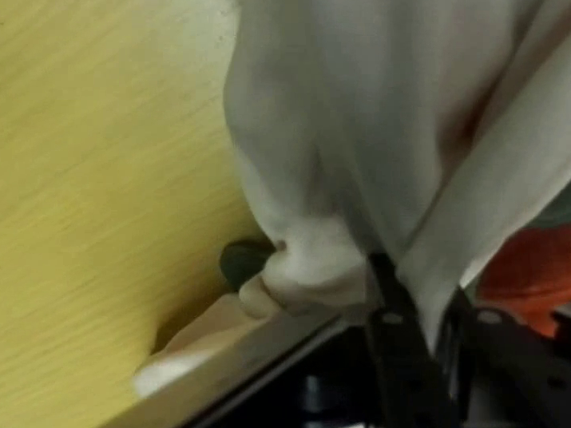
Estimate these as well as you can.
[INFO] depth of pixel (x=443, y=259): 5.7in
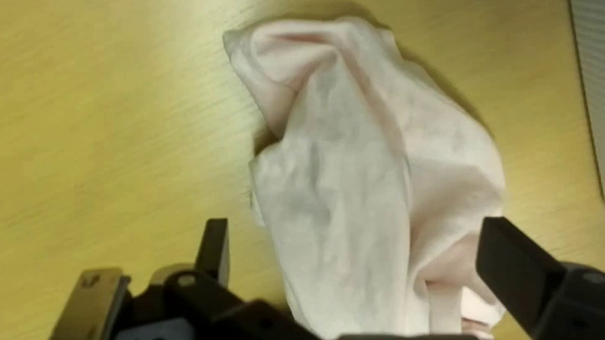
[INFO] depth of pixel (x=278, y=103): 13.1in
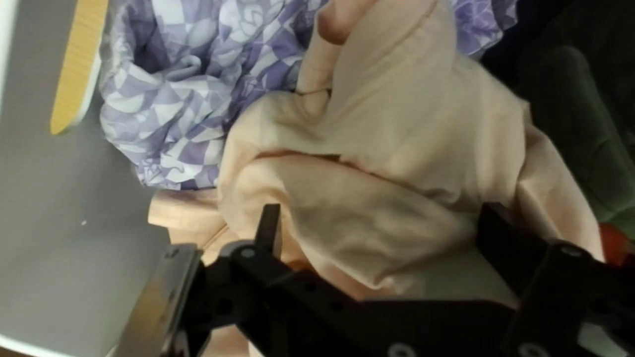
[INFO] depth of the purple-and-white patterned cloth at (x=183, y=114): 7.6in
